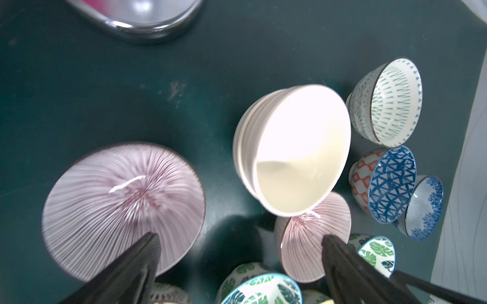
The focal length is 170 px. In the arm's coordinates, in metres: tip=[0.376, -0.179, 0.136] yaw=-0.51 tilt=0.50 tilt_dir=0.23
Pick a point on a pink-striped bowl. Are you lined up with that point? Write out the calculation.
Pink-striped bowl: pixel (300, 231)
Going straight down, the gripper lands at: (203, 179)
Gap right in the picture ~ 0.125 m
Gap up in the picture ~ -0.078 m
Picture right, in the arm's axes = (cos(yaw), sin(yaw)) = (cos(-0.51), sin(-0.51)) = (0.873, -0.488)
Picture up, in the arm's axes = (-sin(yaw), cos(yaw)) = (0.488, 0.873)
Move = gap right * picture right + gap up * picture up = 0.125 * (0.873, -0.488) + (-0.078) * (0.488, 0.873) = (0.071, -0.129) m
Goal = tip + move = (0.376, -0.179) + (0.071, -0.129) = (0.447, -0.308) m
Length of the move = sqrt(0.071**2 + (-0.129)**2) = 0.147 m
Lined up (within 0.02 m)? 0.147 >= 0.02, so no
